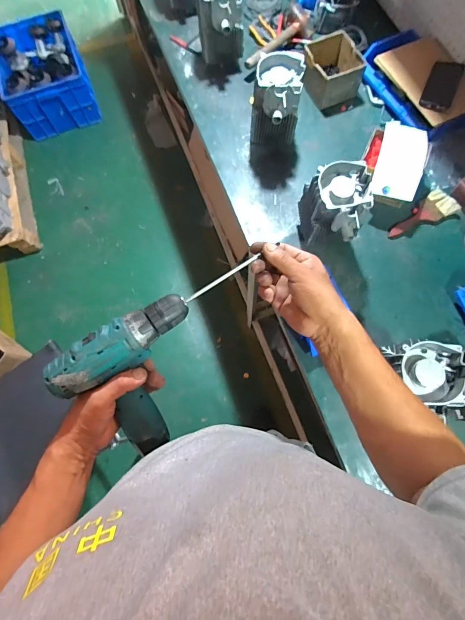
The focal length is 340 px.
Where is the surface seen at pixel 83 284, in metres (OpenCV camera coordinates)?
(-0.739, -0.127, 1.674)

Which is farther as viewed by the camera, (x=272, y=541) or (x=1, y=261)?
(x=1, y=261)

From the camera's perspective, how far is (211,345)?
157.8cm

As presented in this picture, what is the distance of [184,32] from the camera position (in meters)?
1.167

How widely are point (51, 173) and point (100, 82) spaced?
2.261 ft

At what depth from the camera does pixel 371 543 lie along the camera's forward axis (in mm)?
202

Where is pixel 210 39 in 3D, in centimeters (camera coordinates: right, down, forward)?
(-6.6, -80.8, 100.6)

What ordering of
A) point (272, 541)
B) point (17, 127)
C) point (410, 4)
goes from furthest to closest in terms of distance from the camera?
point (17, 127)
point (410, 4)
point (272, 541)

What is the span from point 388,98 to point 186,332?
3.806 ft

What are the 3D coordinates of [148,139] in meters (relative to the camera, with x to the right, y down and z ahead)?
(-0.489, -0.988, 1.956)

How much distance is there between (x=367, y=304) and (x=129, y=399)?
2.147 feet

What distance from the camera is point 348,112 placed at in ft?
3.424

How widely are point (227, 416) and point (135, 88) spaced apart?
1.995m

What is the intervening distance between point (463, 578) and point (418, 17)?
60.44 inches

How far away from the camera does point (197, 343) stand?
5.132 feet

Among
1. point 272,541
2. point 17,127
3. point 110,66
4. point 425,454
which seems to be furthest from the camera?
point 110,66

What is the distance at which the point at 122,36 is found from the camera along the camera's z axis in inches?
86.26

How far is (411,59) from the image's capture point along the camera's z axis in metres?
0.989

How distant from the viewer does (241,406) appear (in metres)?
1.495

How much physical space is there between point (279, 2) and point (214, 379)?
4.844 ft

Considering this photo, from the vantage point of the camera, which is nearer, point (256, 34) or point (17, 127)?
point (256, 34)

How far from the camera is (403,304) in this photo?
0.859 m

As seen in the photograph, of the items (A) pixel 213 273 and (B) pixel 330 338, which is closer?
(B) pixel 330 338
